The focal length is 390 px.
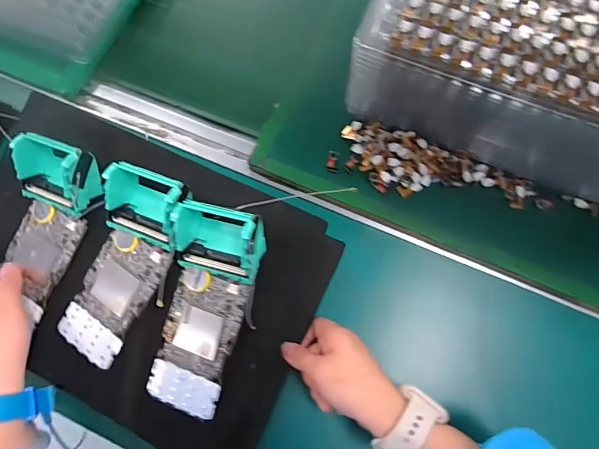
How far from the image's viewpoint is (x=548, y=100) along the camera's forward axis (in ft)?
1.04

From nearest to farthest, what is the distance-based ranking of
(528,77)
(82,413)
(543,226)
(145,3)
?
(528,77), (82,413), (543,226), (145,3)

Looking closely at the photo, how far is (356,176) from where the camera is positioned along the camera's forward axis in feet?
1.39

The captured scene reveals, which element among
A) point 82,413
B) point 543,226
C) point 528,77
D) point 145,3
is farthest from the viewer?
point 145,3

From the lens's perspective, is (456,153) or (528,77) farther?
(456,153)

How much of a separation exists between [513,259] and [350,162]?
0.640 feet

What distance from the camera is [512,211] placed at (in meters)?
0.41

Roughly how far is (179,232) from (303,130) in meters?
0.19

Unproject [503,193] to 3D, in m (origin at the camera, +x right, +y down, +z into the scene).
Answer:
(0.213, -0.032, 0.410)

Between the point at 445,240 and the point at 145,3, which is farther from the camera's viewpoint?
the point at 145,3

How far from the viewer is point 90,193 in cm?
36.7

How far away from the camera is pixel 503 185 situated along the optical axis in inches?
16.13

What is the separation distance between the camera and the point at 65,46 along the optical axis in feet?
1.54

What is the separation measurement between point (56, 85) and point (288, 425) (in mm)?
452

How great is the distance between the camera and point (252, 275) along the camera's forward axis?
32.7cm

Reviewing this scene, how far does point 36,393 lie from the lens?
0.34 metres

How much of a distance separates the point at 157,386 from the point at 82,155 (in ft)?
0.73

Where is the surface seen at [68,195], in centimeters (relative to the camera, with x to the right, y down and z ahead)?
(-20.2, -2.6, 34.6)

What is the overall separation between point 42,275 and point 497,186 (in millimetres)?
463

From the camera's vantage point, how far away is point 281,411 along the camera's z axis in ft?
1.24

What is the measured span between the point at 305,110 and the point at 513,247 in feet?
0.87

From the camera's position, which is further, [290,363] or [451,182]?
[451,182]

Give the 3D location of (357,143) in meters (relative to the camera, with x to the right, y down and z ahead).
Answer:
(0.063, -0.088, 0.427)
